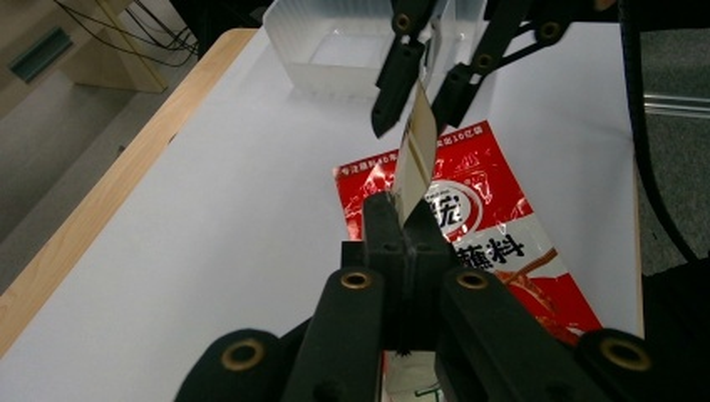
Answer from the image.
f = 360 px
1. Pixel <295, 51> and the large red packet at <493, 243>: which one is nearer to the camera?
the large red packet at <493, 243>
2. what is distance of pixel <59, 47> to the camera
120.3 centimetres
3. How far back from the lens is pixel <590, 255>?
28.4 centimetres
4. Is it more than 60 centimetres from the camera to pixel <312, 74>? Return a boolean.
false
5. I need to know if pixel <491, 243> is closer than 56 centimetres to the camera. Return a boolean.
true
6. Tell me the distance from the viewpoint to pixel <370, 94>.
42.2 centimetres
